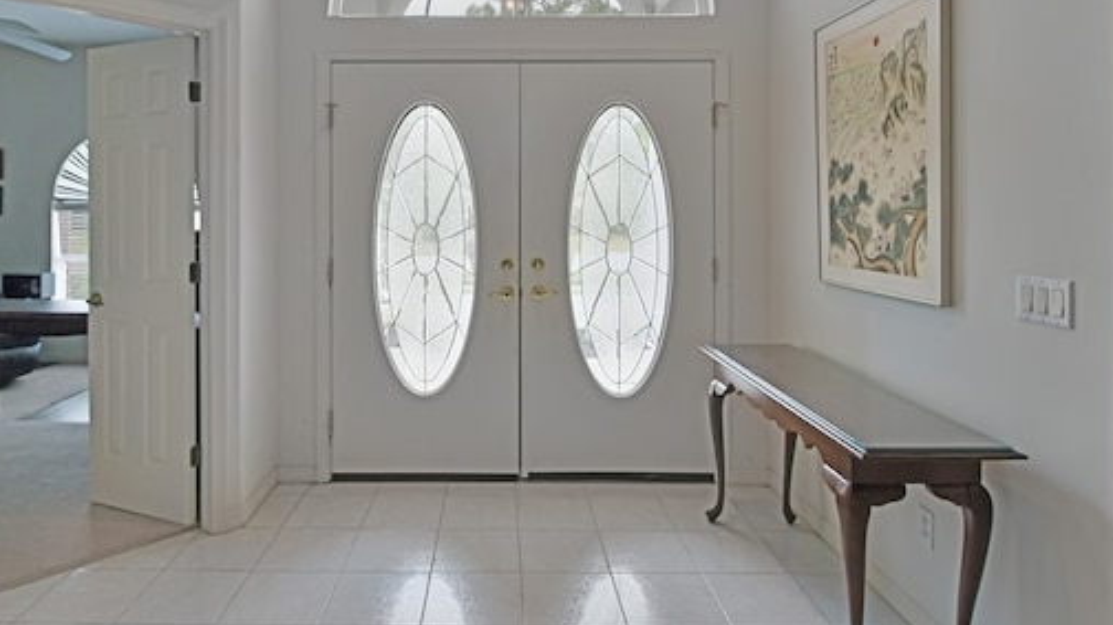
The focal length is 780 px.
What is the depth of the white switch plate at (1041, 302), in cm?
190.1
